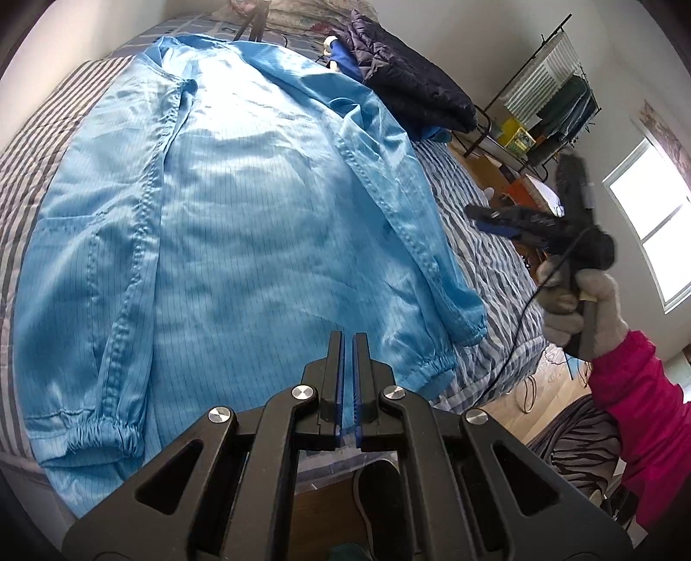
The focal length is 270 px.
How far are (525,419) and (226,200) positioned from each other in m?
1.223

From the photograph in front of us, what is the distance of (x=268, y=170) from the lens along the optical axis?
0.266 meters

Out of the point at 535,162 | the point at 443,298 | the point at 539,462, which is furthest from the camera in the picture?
the point at 535,162

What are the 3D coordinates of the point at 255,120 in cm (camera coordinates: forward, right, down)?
(29.9, -12.3, -20.6)

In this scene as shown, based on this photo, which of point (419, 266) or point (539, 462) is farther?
point (419, 266)

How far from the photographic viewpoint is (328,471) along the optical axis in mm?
159

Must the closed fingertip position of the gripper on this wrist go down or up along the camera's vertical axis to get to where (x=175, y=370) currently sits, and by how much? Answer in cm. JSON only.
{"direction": "down", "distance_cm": 3.1}

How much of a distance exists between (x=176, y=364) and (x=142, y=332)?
3.3 centimetres

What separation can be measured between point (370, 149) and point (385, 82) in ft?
0.649

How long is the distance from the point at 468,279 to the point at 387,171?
0.186 metres

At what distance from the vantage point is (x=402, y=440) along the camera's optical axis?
0.063m

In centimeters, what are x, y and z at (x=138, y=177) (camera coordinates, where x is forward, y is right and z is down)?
(18.3, -19.9, -9.3)

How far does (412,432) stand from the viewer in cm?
6.0

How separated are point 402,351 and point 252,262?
0.150 metres

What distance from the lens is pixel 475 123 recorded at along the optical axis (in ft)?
1.558

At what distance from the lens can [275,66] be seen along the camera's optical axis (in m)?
0.382

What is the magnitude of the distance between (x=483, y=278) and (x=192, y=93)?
51.6 cm

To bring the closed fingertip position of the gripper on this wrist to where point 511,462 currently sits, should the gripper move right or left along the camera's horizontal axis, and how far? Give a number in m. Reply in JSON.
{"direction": "right", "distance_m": 0.044}

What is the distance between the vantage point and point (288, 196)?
0.860 feet

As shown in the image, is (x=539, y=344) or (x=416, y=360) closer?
(x=416, y=360)

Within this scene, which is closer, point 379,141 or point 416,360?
point 416,360

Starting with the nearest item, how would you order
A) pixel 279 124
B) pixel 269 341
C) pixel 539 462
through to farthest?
pixel 539 462 < pixel 269 341 < pixel 279 124

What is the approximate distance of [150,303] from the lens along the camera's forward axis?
6.00 inches

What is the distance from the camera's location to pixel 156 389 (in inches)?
5.31

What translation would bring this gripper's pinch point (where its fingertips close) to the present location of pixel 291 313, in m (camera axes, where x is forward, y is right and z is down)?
(0.079, -0.045, -0.004)

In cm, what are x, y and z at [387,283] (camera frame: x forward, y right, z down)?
(26.1, 3.9, 0.8)

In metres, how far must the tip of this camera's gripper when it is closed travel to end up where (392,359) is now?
0.105
